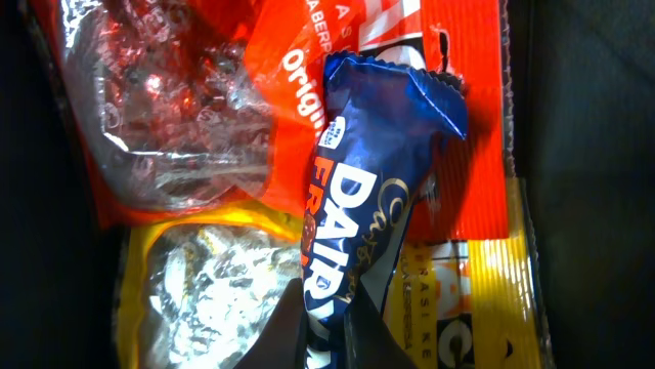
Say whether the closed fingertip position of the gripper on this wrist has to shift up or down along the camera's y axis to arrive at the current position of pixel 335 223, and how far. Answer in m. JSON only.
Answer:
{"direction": "up", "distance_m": 0.026}

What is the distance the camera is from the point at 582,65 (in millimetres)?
96

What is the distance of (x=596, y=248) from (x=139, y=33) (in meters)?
0.145

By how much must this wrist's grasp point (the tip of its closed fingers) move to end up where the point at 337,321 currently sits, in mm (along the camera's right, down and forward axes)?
(3, -5, -22)

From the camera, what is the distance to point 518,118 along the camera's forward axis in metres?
0.118

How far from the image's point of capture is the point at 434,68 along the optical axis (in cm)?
8.8

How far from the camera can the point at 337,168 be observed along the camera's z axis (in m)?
0.073

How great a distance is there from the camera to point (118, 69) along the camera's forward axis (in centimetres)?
9.6

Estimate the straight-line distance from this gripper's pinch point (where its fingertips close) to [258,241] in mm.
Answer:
38

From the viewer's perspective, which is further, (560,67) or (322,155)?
(560,67)

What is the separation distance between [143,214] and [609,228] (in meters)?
0.145

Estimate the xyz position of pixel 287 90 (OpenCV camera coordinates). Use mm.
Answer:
(-10, -23, 85)

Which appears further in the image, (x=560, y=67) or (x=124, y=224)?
(x=124, y=224)

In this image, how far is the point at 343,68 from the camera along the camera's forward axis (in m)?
0.080

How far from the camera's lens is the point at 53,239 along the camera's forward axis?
115mm

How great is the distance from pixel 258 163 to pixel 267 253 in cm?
3.8

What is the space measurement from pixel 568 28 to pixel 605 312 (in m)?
0.083

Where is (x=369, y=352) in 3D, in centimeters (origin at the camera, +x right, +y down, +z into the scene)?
(0.8, 3.1, 6.0)

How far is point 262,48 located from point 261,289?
0.261ft

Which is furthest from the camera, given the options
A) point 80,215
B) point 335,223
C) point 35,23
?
point 80,215

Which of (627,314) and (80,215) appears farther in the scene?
(80,215)

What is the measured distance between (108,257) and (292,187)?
3.78 inches

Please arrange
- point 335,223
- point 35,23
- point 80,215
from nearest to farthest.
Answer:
point 335,223 < point 35,23 < point 80,215

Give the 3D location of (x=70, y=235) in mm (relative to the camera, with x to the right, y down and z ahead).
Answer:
(-93, 19, 121)

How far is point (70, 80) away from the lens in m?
0.097

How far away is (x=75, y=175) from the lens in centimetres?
12.2

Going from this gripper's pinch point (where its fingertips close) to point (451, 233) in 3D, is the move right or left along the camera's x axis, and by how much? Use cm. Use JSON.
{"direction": "right", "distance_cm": 4.2}
